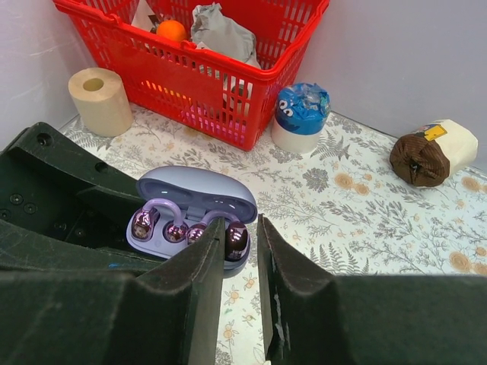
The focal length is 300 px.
How far do the fingertips need to slide left or right to match up with the lid near <200, 190>?
Answer: Left by 1.9 cm.
Could you estimate how far the lid near <200, 190> is from the camera?
a: 4.6 cm b: 14.2 cm c: 8.1 cm
Answer: b
What is the fingertip distance to the earbud near <236, 233>?
Answer: 0.6 cm.
